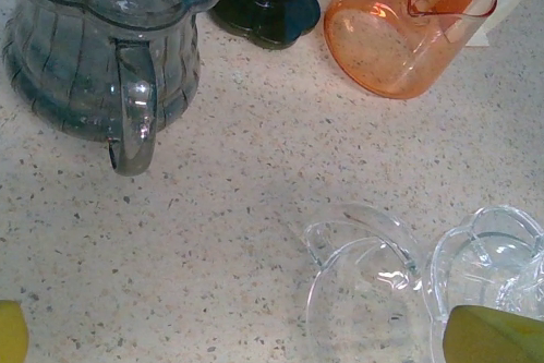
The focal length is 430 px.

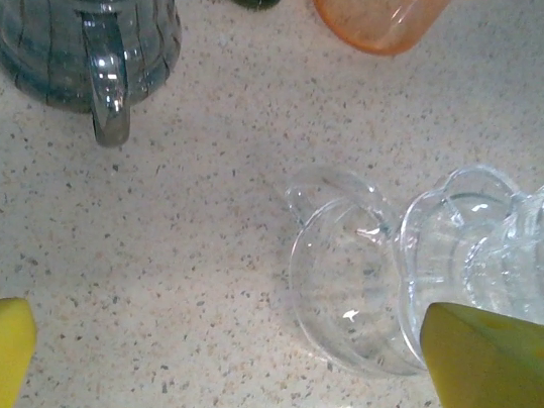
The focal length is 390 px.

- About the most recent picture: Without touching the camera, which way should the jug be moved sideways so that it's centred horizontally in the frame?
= right
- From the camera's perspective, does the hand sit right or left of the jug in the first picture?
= left
